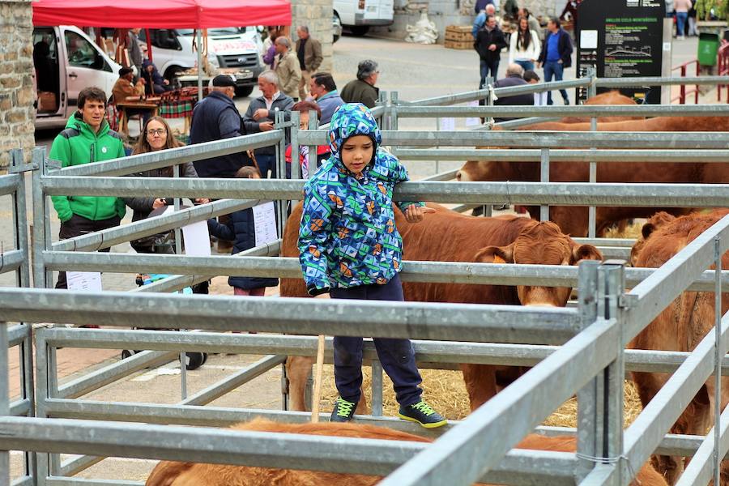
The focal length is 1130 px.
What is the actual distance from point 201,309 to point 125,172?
295 centimetres

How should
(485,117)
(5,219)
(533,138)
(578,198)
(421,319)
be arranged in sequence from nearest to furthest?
(421,319) < (578,198) < (533,138) < (485,117) < (5,219)

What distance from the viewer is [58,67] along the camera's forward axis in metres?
19.9

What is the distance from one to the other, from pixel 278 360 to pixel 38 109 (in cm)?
1510

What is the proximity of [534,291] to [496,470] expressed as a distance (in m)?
3.23

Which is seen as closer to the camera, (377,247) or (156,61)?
(377,247)

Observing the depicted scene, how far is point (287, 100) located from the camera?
39.0ft

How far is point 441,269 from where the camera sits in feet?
12.9

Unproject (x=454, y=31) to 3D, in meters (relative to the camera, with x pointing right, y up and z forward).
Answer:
(2.88, 6.72, 35.91)

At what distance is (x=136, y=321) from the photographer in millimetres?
2369

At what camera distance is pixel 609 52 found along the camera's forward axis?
15836 mm

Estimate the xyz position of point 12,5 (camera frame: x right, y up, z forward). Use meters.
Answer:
(-5.03, 3.40, 16.11)

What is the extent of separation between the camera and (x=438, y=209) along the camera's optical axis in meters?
6.94

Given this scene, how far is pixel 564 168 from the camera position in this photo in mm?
9773

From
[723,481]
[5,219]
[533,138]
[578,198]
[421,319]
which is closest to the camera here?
[421,319]

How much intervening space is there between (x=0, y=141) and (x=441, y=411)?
11087mm

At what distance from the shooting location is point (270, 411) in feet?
13.8

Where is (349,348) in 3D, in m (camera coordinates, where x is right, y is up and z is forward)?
(-0.06, -0.41, 4.42)

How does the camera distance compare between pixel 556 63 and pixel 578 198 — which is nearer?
pixel 578 198

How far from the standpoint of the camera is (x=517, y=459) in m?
2.22

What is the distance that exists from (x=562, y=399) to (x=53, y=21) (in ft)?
54.3

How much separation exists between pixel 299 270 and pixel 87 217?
13.4ft

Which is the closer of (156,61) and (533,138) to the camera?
(533,138)
